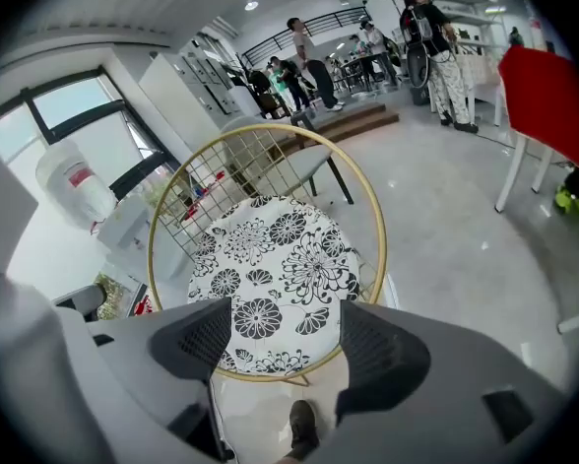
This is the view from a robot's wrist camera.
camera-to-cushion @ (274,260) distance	32.7 centimeters
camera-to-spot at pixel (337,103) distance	185.3 centimeters
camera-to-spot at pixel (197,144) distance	122.5 centimeters
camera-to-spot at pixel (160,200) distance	32.5 centimeters
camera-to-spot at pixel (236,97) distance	148.0 centimeters
